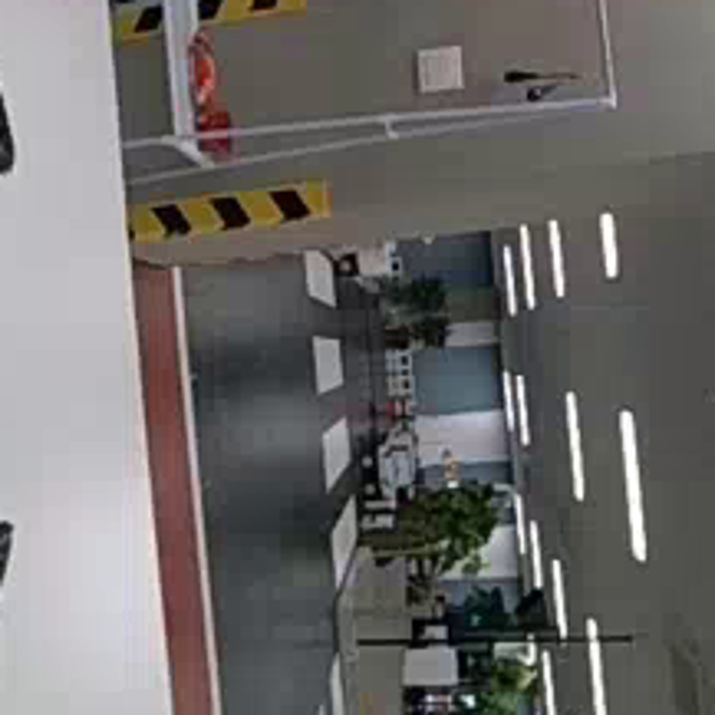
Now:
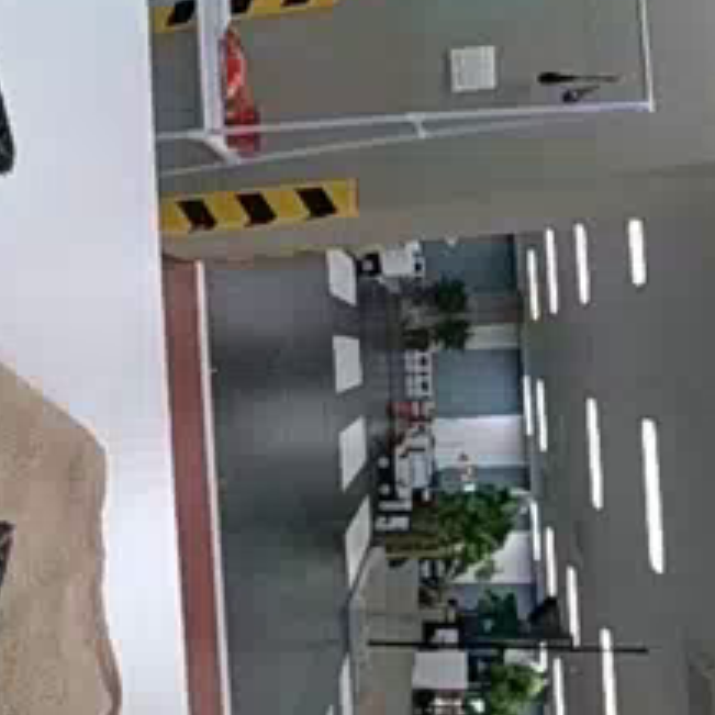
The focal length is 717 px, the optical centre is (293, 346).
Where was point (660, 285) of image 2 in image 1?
[633, 278]
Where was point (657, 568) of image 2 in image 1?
[639, 556]
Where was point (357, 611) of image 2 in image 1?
[345, 611]
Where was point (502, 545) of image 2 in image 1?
[487, 540]
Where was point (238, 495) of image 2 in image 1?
[223, 499]
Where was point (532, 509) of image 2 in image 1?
[516, 503]
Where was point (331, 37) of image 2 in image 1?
[299, 41]
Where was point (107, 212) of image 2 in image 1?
[76, 221]
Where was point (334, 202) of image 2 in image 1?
[308, 204]
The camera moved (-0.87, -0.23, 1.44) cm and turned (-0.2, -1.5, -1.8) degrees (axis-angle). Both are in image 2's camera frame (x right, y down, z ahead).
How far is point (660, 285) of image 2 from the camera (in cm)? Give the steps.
Same point in image 1: (633, 278)
Lens distortion: small
With the camera's turn undone = (633, 278) rotated by (0.2, 1.5, 1.8) degrees = (658, 286)
Disparity in x = 658 − 660 = -2 px, too small to triangulate
Estimated depth ≈ 556.0 cm
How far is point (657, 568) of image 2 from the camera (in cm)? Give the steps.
Same point in image 1: (639, 556)
Lens distortion: small
With the camera's turn undone = (639, 556) rotated by (0.2, 1.5, 1.8) degrees = (655, 567)
Disparity in x = 655 − 657 = -2 px, too small to triangulate
Estimated depth ≈ 601.9 cm
